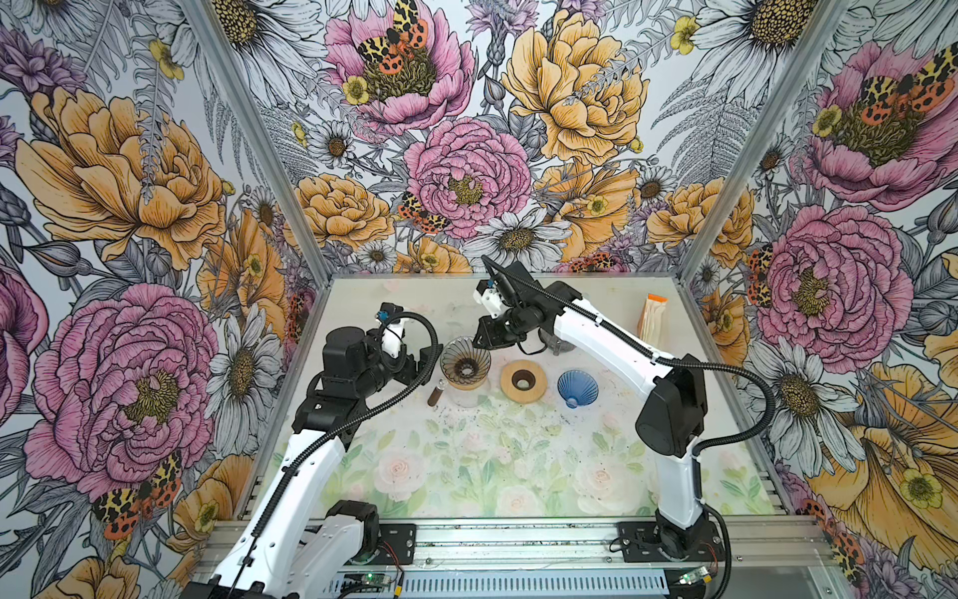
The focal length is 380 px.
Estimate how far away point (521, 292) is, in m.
0.672
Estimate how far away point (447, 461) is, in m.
0.860
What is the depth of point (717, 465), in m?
0.870
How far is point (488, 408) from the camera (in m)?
0.947
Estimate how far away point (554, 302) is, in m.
0.611
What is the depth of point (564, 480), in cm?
83.6
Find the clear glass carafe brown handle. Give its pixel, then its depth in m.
(473, 397), 0.962 m
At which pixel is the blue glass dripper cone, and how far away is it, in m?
(577, 388), 0.939 m
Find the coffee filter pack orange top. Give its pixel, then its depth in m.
(651, 321), 1.015 m
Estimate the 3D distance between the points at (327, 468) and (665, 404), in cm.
44.9
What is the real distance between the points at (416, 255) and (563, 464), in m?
0.759
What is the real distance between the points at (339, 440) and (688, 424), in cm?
48.7
